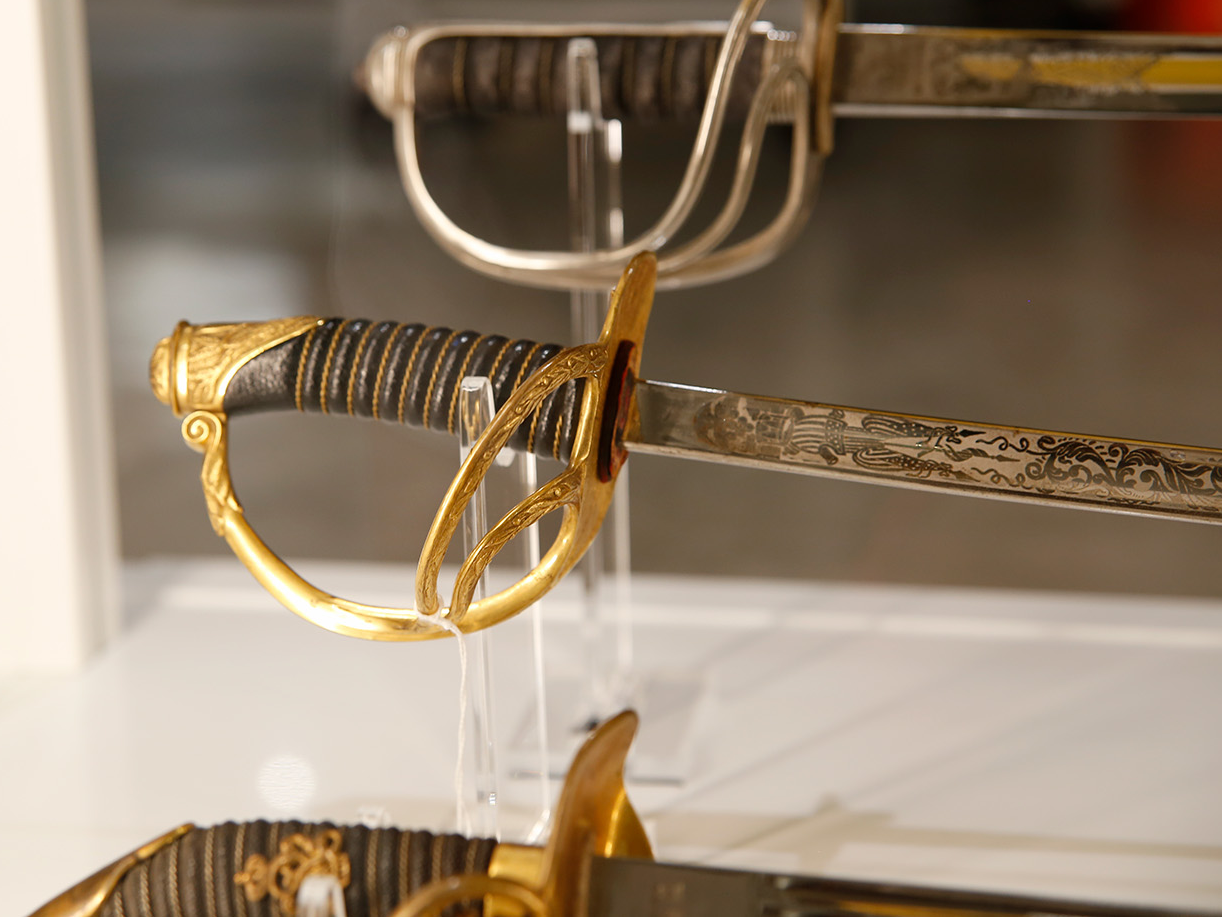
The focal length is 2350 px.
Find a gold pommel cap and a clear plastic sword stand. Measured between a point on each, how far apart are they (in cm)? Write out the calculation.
Gold pommel cap: pixel (212, 359), depth ~ 68.2 cm
Clear plastic sword stand: pixel (586, 327), depth ~ 85.3 cm
Difference across the image ~ 11.4 cm
Depth difference = 85.3 - 68.2 = 17.1 cm
Straight-line distance = sqrt(difference across the image**2 + depth difference**2) = sqrt(11.4**2 + 17.1**2) = 20.6 cm
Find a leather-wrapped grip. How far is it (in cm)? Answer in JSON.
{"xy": [402, 378], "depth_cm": 68.0}
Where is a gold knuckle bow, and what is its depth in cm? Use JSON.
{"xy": [569, 493], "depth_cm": 64.2}
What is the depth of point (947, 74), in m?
0.807
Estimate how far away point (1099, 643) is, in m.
0.879
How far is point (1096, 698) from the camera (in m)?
0.837
